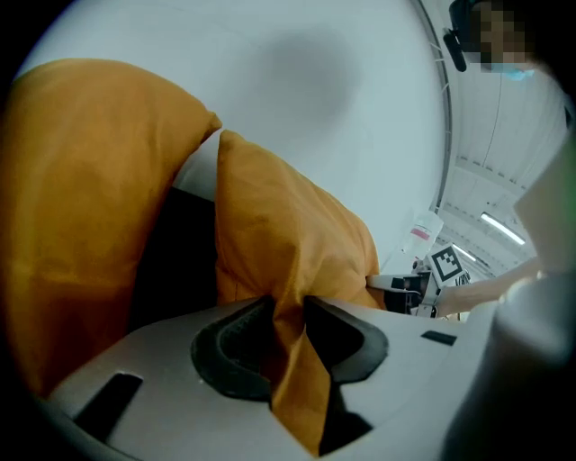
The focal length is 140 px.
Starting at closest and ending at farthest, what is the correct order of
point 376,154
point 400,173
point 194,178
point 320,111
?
point 194,178, point 320,111, point 376,154, point 400,173

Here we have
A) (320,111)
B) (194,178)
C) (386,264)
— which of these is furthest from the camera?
(386,264)

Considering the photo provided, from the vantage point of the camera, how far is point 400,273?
0.988m

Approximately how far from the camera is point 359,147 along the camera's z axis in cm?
33.1

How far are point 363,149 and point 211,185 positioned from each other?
1.337ft

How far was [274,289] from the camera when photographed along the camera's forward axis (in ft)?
0.325

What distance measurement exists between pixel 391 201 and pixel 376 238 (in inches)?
8.84

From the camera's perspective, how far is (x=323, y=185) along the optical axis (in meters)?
0.324

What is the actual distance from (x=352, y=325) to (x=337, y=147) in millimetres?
351

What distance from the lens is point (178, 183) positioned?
0.166m

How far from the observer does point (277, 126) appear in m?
0.208

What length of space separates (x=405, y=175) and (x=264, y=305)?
0.902 meters

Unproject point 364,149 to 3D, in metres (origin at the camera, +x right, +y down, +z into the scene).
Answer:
(0.220, -0.236, 0.344)

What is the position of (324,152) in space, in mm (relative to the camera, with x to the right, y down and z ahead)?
(78, -172, 283)

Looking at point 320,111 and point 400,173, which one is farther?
point 400,173

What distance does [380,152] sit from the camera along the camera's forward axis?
0.394 meters

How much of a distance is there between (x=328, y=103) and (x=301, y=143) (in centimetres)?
11.7

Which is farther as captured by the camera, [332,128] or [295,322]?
[332,128]

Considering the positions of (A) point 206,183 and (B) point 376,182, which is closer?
(A) point 206,183

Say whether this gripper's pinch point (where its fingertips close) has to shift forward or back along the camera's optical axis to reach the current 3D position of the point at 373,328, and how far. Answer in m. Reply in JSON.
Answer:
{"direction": "back", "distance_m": 0.062}

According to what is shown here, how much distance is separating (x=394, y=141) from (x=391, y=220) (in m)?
0.494

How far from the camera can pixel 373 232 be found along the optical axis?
64.6 centimetres

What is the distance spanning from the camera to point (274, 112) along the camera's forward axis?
7.61 inches

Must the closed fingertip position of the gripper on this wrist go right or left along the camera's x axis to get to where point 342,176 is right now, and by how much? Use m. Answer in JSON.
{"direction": "right", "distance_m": 0.134}

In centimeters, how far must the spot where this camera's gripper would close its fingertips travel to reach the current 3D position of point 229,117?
25.1

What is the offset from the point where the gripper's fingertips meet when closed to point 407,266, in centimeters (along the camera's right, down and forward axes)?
(102.7, 28.5, 85.6)

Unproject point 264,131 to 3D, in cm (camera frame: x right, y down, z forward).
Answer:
(-4.5, -16.6, 20.2)
